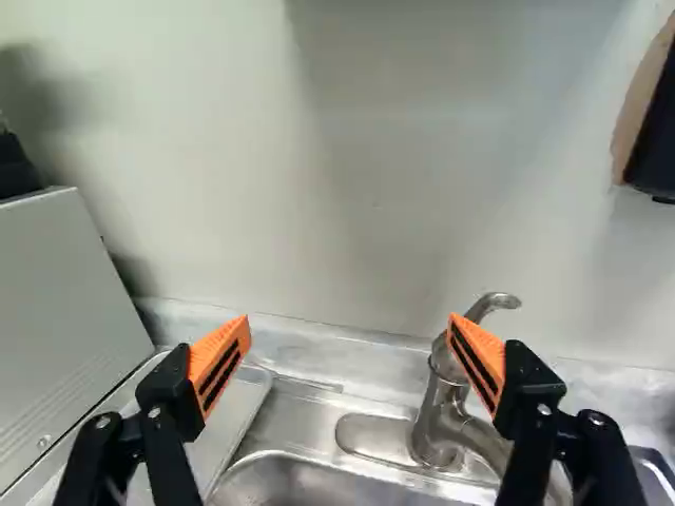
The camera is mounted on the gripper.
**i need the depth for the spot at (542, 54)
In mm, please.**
219 mm

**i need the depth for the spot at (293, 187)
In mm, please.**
324 mm

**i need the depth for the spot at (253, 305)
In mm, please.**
436 mm

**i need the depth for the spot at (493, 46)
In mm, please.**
224 mm

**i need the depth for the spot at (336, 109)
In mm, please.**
274 mm

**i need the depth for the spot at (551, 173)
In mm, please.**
260 mm

